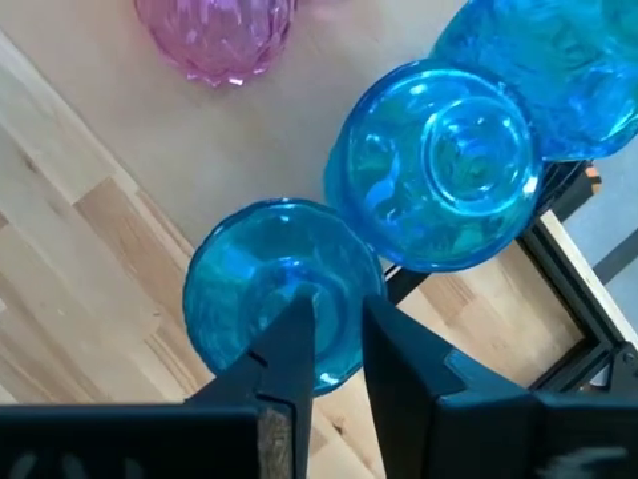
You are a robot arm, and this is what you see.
Work out how far the surface at [473, 144] is from the camera's viewpoint.
(a) 13.2 centimetres
(b) 3.9 centimetres
(c) 5.9 centimetres
(d) 8.8 centimetres
a

Please report the distance between the lens and the surface at [537, 20].
(a) 25.7 centimetres
(b) 108.7 centimetres
(c) 12.5 centimetres
(d) 52.9 centimetres
c

What is the depth value of the surface at [128, 190]?
(a) 16.9 centimetres
(b) 8.6 centimetres
(c) 33.4 centimetres
c

What is the Euclidean distance between the surface at [537, 20] and the surface at [473, 144]?
(a) 3.8 centimetres
(b) 8.2 centimetres
(c) 1.8 centimetres
(d) 17.6 centimetres
a

